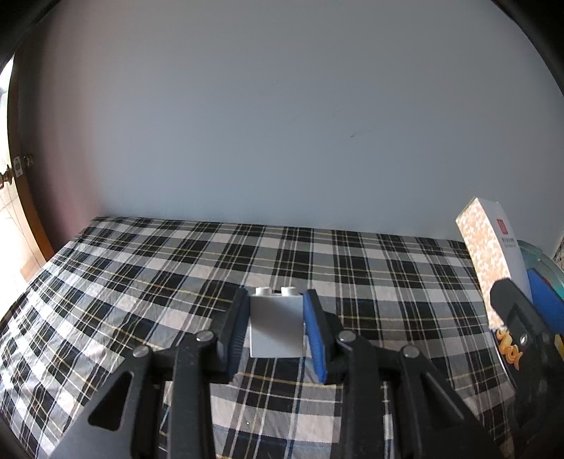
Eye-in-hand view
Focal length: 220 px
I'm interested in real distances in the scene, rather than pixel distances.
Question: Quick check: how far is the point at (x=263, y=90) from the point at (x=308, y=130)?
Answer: ~7.9 centimeters

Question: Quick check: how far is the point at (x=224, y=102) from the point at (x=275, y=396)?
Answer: ~32.4 centimeters

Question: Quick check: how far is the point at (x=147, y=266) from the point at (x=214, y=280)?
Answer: ~10.1 centimeters

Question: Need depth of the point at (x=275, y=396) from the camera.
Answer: ~12.5 centimeters

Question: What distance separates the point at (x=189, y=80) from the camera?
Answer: ~22.4 centimeters

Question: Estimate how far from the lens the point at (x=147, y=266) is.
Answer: ~24.2 centimeters

